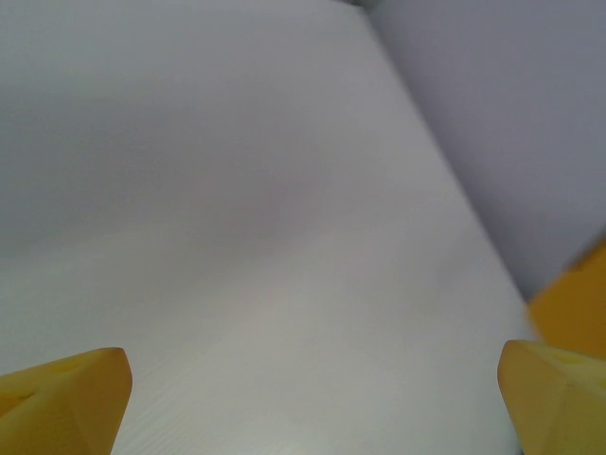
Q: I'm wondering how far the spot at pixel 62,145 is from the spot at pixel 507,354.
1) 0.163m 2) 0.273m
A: 2
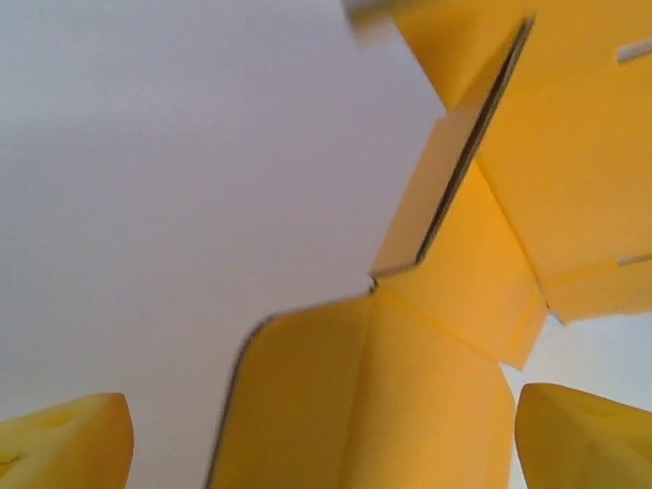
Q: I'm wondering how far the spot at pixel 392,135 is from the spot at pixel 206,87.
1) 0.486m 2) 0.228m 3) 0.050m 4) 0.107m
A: 4
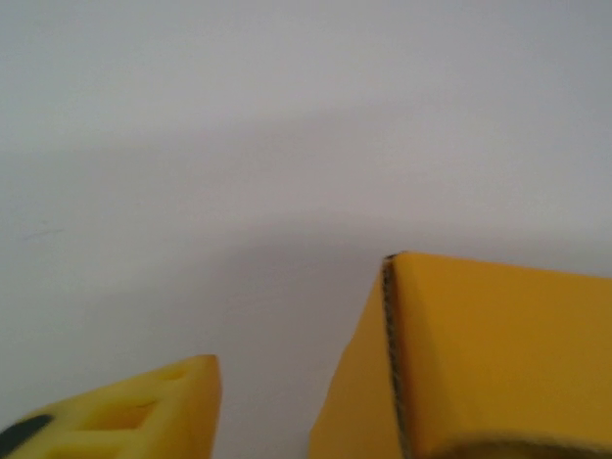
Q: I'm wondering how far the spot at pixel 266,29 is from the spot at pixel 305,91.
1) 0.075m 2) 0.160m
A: 1
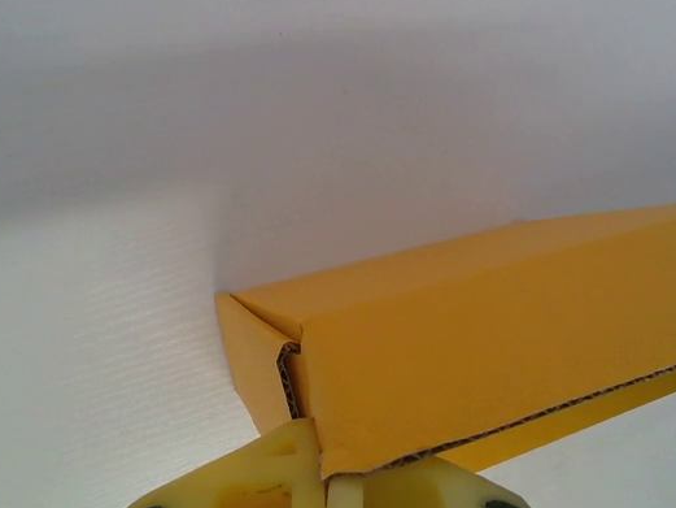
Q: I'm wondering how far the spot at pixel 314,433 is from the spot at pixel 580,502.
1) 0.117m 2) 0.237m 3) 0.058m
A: 2
